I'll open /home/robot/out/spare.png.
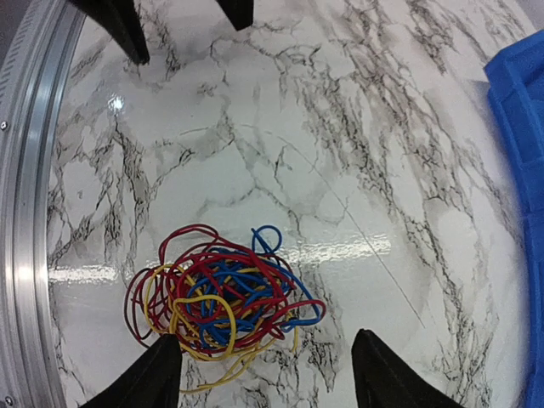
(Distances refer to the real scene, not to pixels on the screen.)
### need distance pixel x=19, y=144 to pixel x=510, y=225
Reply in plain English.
The actual distance between pixel x=19, y=144 and pixel x=510, y=225 is close to 48.4 cm.

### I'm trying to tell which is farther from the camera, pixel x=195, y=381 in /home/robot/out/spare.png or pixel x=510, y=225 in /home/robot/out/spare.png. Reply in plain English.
Of pixel x=195, y=381 in /home/robot/out/spare.png and pixel x=510, y=225 in /home/robot/out/spare.png, the more remote from the camera is pixel x=510, y=225 in /home/robot/out/spare.png.

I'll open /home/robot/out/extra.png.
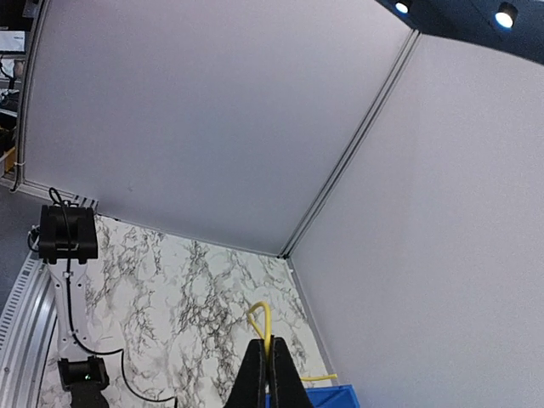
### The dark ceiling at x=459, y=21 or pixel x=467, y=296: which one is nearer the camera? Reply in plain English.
Comparing how far the dark ceiling at x=459, y=21 and pixel x=467, y=296 are from the camera, the nearer is pixel x=467, y=296.

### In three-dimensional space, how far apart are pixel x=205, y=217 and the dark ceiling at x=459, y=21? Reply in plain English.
A straight line from pixel x=205, y=217 to the dark ceiling at x=459, y=21 would be 478.3 cm long.

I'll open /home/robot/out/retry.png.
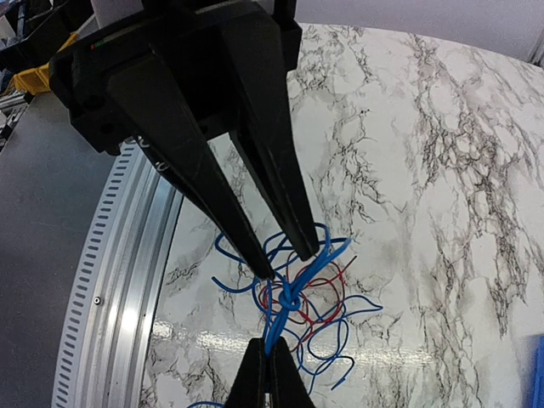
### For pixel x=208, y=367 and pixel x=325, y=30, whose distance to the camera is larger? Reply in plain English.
Between pixel x=208, y=367 and pixel x=325, y=30, the object deeper in the scene is pixel x=325, y=30.

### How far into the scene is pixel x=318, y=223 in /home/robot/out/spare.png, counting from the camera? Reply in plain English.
The estimated depth of pixel x=318, y=223 in /home/robot/out/spare.png from the camera is 20.6 cm.

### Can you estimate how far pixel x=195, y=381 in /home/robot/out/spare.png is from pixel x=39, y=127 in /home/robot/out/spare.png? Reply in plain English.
The direct distance between pixel x=39, y=127 in /home/robot/out/spare.png and pixel x=195, y=381 in /home/robot/out/spare.png works out to 26.5 cm.

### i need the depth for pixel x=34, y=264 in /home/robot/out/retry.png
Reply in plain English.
Pixel x=34, y=264 in /home/robot/out/retry.png appears at a camera distance of 32.7 cm.

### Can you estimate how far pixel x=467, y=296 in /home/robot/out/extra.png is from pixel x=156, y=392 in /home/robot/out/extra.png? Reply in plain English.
Straight-line distance, pixel x=156, y=392 in /home/robot/out/extra.png to pixel x=467, y=296 in /home/robot/out/extra.png: 66.3 cm.

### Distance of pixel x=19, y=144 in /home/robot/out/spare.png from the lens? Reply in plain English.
The z-distance from the camera to pixel x=19, y=144 in /home/robot/out/spare.png is 21.6 cm.

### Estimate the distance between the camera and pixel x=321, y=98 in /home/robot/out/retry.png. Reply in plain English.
The distance from the camera to pixel x=321, y=98 in /home/robot/out/retry.png is 39.9 cm.

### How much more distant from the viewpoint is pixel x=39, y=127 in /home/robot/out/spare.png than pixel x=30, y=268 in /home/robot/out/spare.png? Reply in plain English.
The distance from the camera to pixel x=39, y=127 in /home/robot/out/spare.png minus the distance to pixel x=30, y=268 in /home/robot/out/spare.png comes out to 3.1 cm.

